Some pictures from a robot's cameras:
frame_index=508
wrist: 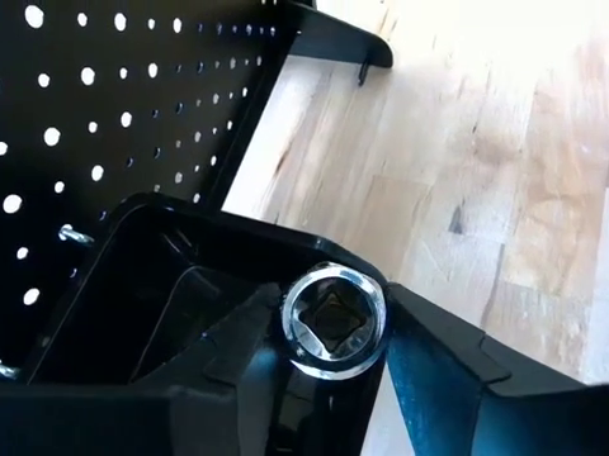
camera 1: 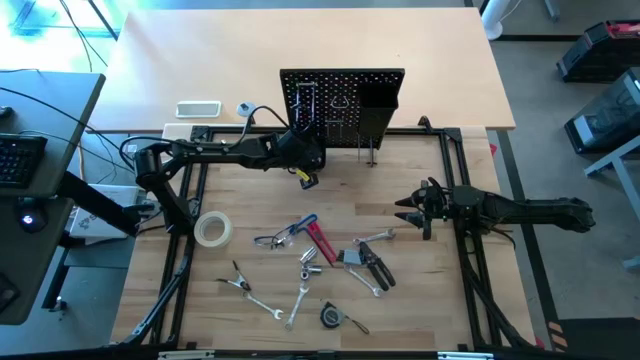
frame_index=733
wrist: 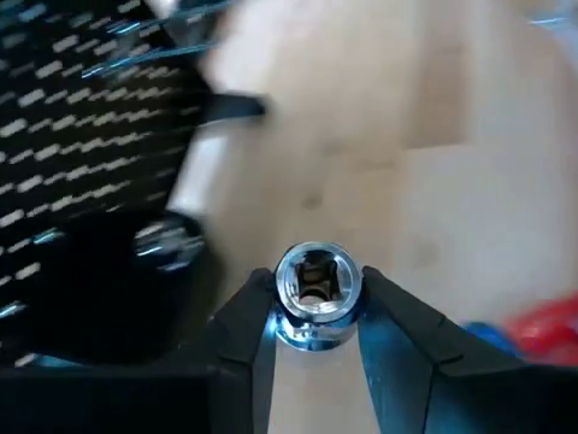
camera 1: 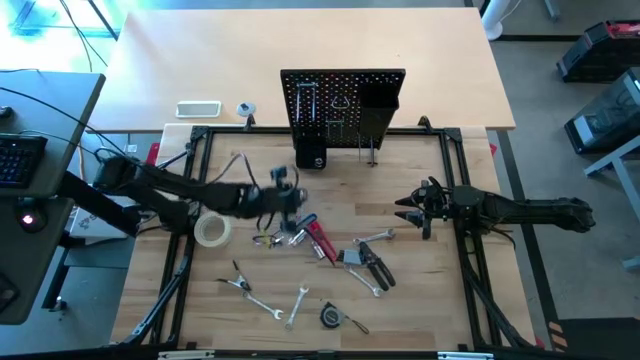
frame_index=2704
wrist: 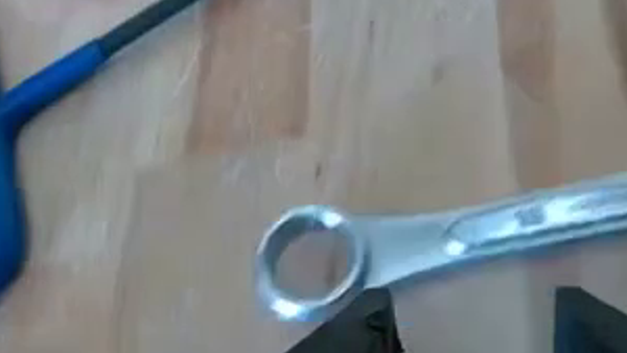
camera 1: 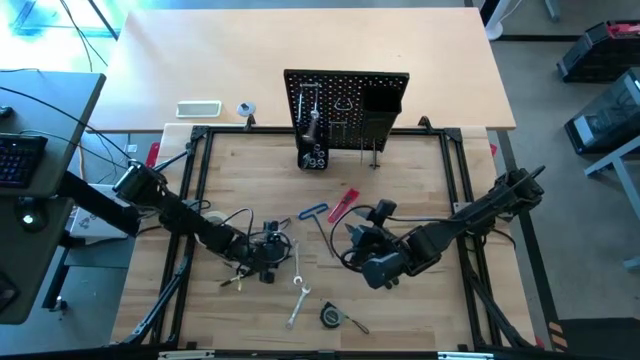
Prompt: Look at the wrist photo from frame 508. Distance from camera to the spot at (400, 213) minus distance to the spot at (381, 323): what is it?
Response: The depth of the spot at (400, 213) exceeds that of the spot at (381, 323) by 15.4 cm.

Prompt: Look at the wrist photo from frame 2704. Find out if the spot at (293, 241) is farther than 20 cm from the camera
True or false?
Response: False

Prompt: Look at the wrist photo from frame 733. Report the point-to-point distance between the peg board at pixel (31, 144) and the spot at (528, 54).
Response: The spot at (528, 54) lies at a distance from the peg board at pixel (31, 144) of about 35.5 cm.

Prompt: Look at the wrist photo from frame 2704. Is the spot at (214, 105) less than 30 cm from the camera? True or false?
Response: True

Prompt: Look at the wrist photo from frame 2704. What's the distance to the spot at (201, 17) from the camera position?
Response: The z-distance from the camera to the spot at (201, 17) is 18.2 cm.

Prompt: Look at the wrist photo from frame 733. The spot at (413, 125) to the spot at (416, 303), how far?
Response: The distance of the spot at (413, 125) from the spot at (416, 303) is about 25.5 cm.

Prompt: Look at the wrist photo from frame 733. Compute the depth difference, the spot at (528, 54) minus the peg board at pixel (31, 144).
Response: From the camera, the spot at (528, 54) is more distant than the peg board at pixel (31, 144) by 4.4 cm.

